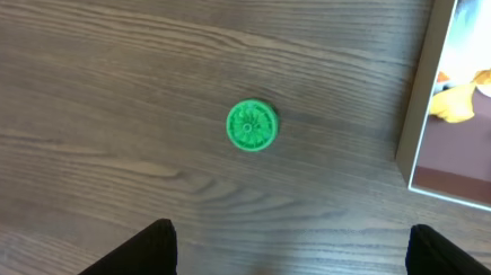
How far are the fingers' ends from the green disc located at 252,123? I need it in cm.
26.9
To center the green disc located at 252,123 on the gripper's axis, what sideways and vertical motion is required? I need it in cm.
4.2 to the left, then 9.9 down
